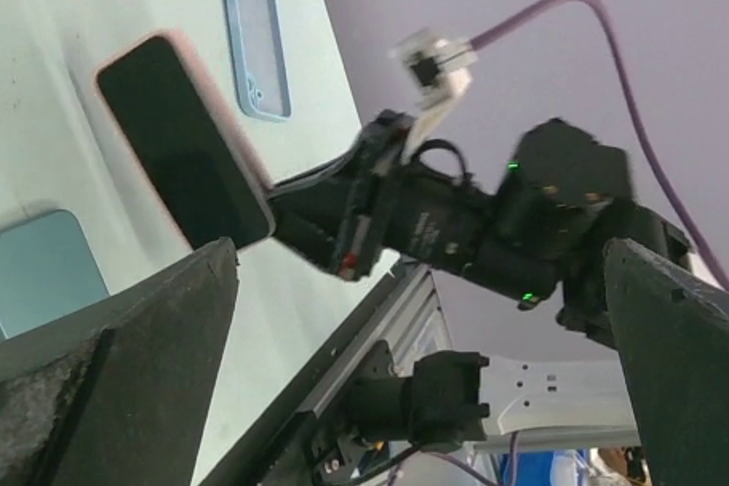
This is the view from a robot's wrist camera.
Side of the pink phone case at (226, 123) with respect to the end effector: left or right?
left
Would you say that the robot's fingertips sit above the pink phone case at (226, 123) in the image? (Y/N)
N
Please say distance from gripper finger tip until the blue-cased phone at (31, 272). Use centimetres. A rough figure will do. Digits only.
30
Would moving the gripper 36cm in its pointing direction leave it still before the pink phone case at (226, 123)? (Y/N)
N
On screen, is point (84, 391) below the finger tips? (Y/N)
Y
